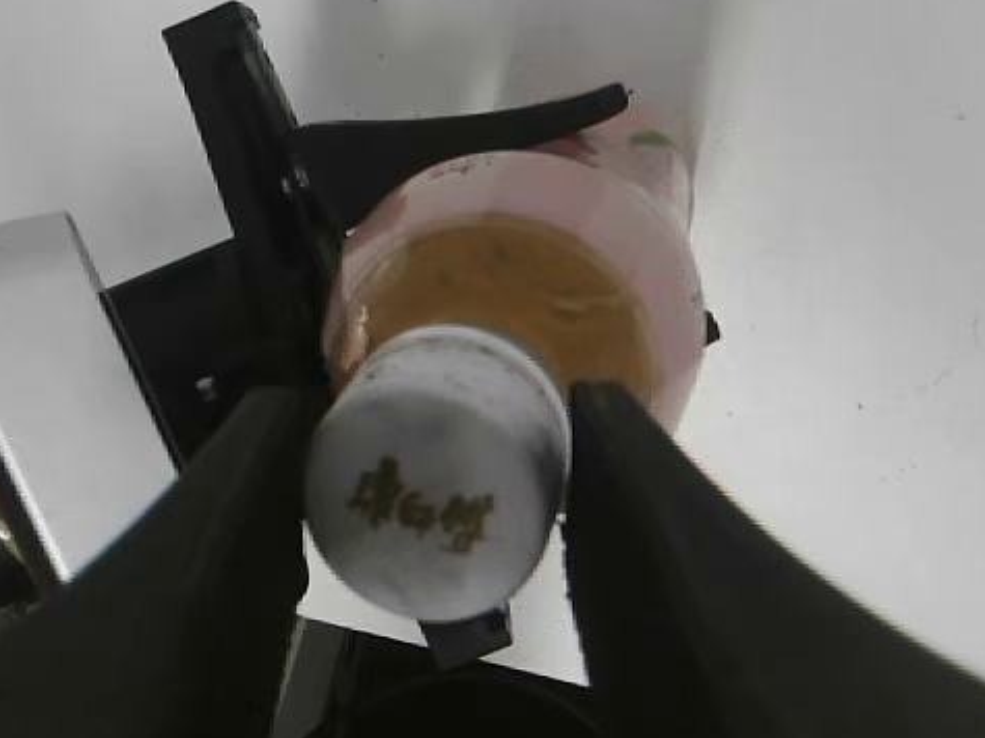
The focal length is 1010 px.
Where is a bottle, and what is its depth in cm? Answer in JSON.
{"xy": [511, 276], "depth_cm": 14.6}
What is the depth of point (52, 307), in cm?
14.2
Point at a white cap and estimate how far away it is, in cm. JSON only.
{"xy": [436, 471], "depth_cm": 10.6}
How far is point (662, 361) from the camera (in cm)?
15.3
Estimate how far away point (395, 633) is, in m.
0.359
